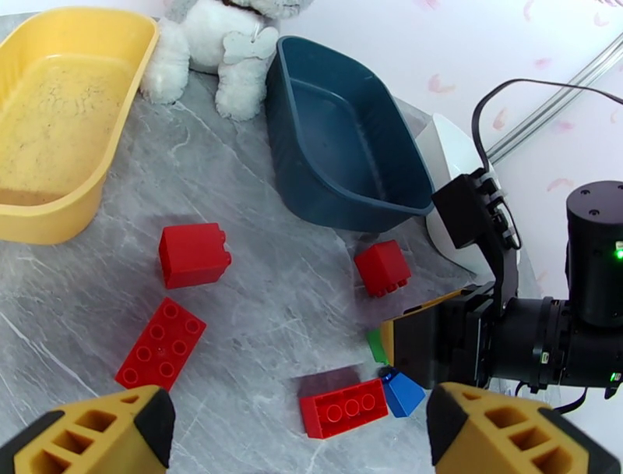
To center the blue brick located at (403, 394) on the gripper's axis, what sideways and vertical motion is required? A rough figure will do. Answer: It's 3 inches to the right and 6 inches down.
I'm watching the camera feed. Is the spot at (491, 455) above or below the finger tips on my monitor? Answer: The spot at (491, 455) appears below the finger tips in the picture.
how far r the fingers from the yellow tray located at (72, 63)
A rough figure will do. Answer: 15 inches from the fingertips.
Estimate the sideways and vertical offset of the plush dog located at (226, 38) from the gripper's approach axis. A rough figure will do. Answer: To line the gripper up with the plush dog located at (226, 38) in its own frame, it should move 3 inches to the left and 5 inches up.
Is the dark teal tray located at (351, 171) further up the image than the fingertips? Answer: Yes.
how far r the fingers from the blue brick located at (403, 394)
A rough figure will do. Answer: 8 inches from the fingertips.
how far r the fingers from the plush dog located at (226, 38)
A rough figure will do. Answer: 11 inches from the fingertips.
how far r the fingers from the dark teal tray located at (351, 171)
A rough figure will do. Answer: 12 inches from the fingertips.
